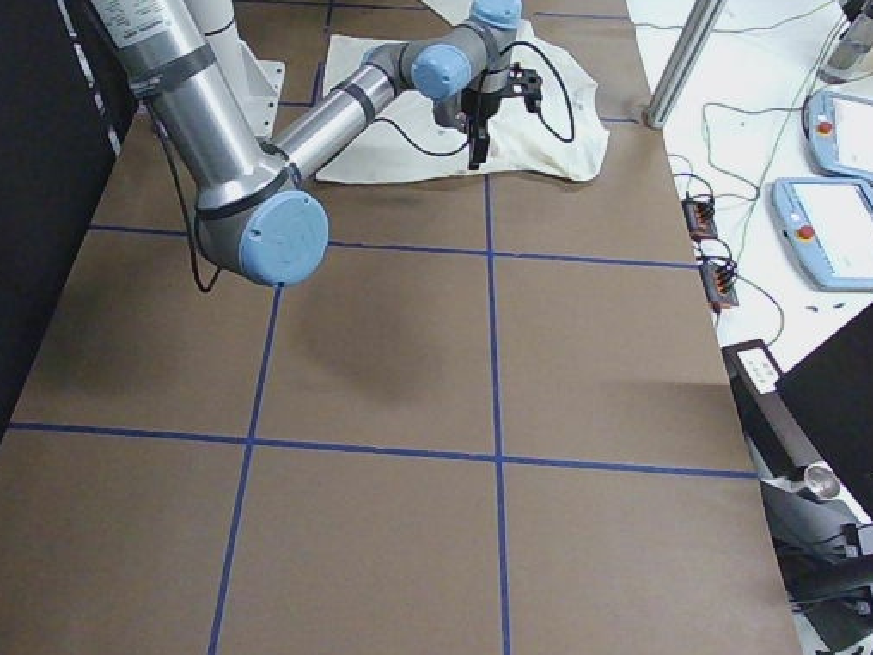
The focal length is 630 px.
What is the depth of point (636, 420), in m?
1.043
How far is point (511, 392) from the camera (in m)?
1.070
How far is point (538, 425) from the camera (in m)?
1.041
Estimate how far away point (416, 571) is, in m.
0.913
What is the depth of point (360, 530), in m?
0.946
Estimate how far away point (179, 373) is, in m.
1.088
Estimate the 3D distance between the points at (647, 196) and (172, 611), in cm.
114.2
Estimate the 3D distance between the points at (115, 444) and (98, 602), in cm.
22.6
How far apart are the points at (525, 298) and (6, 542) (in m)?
0.929
